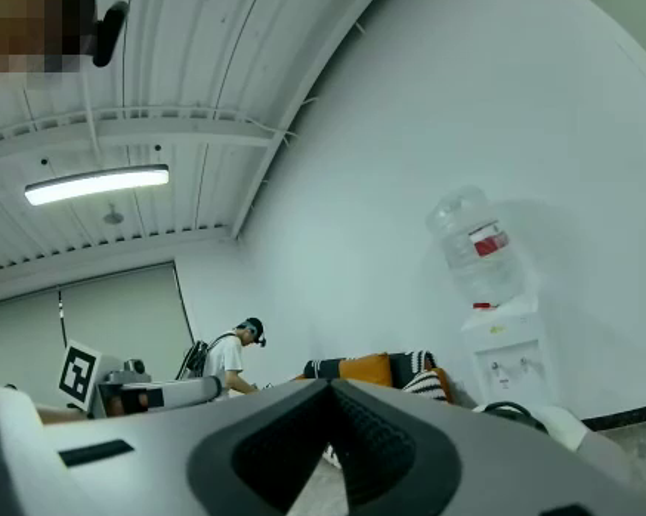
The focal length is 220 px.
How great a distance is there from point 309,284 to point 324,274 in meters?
0.28

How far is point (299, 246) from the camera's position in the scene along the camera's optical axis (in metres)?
2.19

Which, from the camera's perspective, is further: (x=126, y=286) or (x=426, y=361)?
(x=126, y=286)

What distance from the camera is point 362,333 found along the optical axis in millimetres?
1632

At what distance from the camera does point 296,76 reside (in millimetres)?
1513

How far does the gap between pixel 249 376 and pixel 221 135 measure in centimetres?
278.6

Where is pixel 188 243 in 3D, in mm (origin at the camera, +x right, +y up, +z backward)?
(-2062, 240, -3140)

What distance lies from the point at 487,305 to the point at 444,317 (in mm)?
436

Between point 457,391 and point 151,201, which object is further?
point 151,201

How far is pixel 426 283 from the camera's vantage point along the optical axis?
3.882 ft

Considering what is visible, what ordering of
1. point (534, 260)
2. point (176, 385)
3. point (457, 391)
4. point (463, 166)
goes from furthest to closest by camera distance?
point (457, 391), point (463, 166), point (534, 260), point (176, 385)

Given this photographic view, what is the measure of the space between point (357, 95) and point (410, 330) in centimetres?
163.3

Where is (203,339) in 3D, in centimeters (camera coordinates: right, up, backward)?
(-160.4, -106.8, -266.4)

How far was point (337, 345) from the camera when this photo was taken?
6.232ft

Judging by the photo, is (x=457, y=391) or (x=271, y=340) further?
(x=271, y=340)

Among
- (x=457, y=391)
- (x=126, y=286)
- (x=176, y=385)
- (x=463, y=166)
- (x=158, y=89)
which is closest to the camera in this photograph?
(x=176, y=385)

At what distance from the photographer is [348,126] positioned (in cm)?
147.8

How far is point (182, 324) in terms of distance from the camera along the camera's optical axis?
2.73 meters

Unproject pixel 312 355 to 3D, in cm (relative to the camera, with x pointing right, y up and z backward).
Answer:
(-11.7, -104.6, -225.4)

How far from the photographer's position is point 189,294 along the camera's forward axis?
284.4 cm

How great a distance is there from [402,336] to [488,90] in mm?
1454

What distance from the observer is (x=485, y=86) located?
0.75 metres

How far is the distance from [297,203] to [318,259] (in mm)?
597
